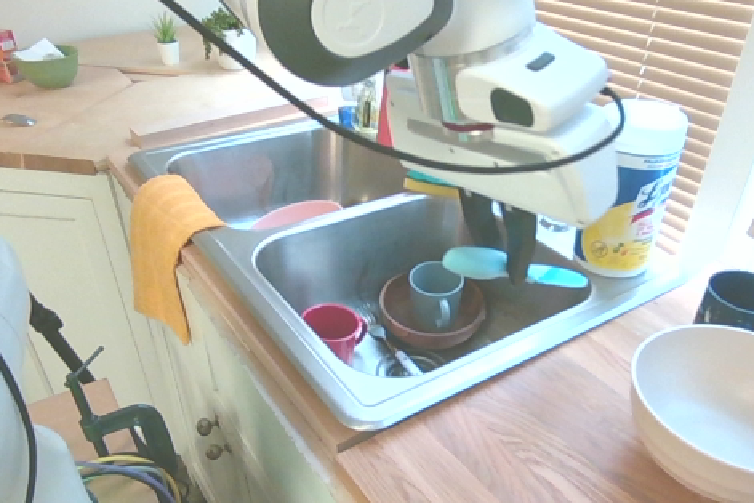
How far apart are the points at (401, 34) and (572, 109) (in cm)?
11.2
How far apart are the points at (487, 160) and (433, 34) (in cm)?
12.1
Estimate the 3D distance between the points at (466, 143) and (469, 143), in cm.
0.4
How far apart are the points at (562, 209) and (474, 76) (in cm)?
10.7
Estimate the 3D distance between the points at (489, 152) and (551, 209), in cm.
6.1
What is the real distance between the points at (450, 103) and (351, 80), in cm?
8.1
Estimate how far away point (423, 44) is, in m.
0.365
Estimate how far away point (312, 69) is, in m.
0.353
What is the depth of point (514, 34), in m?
0.390
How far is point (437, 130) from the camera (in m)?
0.490
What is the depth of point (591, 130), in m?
0.392
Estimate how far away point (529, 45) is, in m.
0.395
